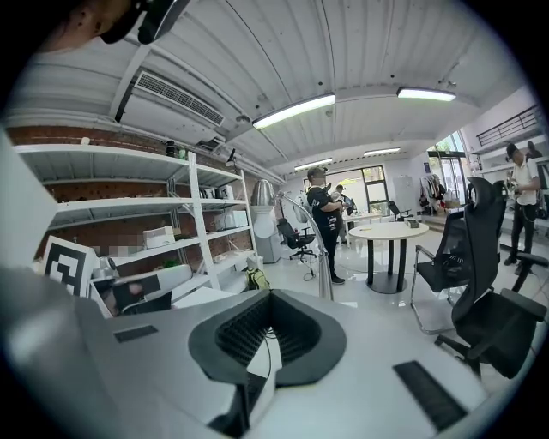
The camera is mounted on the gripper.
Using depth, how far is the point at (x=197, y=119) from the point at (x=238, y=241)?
2.41 m.

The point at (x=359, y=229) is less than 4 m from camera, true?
Yes.

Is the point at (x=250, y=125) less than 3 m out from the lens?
Yes.

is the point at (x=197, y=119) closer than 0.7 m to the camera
No.

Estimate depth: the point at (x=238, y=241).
2.89 m.

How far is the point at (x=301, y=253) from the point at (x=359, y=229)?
1.65 m.

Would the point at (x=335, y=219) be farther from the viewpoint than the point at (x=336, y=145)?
No.

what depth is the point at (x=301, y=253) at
3.07 m.

